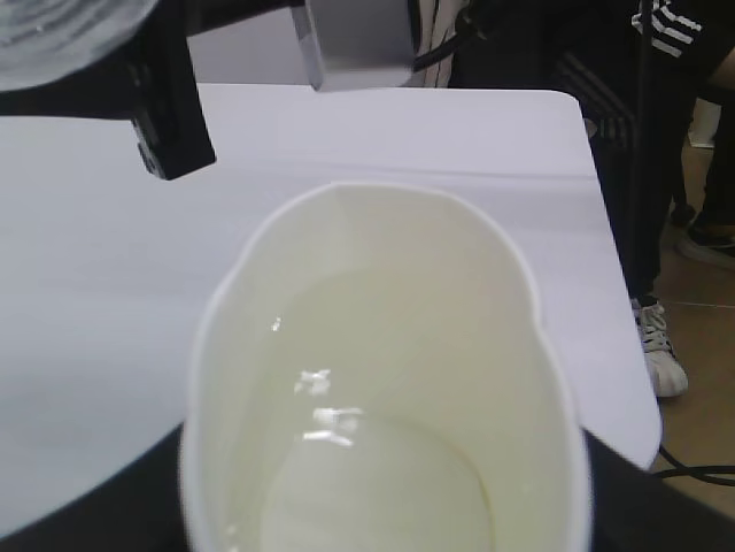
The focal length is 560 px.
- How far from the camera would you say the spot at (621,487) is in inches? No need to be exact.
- 3 in
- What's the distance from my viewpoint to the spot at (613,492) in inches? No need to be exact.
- 3 in
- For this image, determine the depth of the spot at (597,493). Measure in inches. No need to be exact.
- 3 in
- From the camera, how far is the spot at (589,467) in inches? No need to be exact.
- 3 in
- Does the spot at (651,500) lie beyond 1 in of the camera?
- yep
